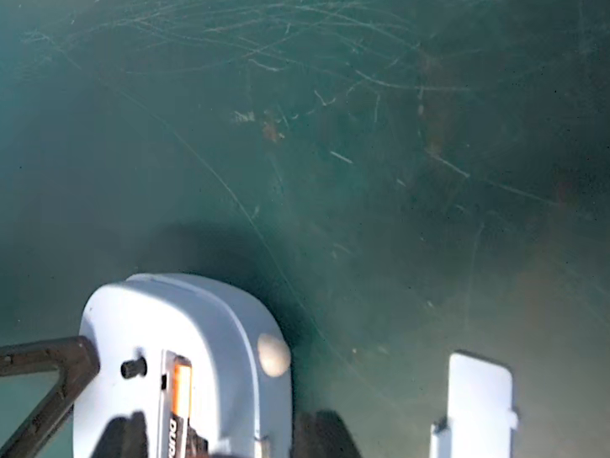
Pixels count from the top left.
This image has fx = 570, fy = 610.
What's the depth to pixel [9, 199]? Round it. 34 cm
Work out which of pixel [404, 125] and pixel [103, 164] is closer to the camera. pixel [404, 125]
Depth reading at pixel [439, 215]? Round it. 18 cm
